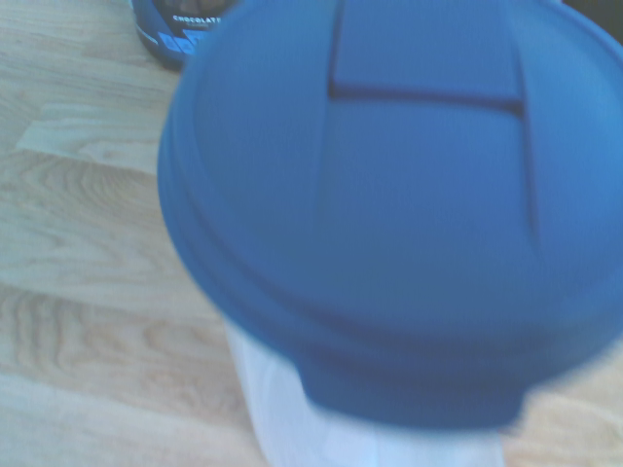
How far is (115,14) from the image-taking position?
504mm

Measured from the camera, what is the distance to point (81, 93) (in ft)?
1.476

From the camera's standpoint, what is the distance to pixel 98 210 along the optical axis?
1.280 ft

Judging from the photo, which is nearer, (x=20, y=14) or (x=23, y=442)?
(x=23, y=442)

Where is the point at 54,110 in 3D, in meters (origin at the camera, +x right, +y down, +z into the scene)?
(-0.191, -0.087, 0.440)

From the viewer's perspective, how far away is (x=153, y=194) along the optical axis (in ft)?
1.308

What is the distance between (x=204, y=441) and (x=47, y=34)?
0.362m

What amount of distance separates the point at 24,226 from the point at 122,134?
0.094 m

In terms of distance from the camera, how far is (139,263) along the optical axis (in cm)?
36.8

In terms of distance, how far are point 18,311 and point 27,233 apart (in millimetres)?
55

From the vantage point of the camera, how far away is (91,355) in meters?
0.333

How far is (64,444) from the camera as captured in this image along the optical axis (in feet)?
1.005

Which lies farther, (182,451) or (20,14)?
(20,14)

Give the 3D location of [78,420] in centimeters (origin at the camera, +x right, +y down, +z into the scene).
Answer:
(-12.3, 10.1, 31.3)

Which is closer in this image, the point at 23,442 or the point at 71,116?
the point at 23,442

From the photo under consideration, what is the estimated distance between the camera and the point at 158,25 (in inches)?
17.12

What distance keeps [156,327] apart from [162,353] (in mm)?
17

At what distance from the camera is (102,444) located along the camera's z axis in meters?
0.307

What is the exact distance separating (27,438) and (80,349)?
0.051 meters

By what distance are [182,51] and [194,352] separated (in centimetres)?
23.4

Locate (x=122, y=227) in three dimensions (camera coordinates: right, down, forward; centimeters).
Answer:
(-12.3, -0.1, 38.3)
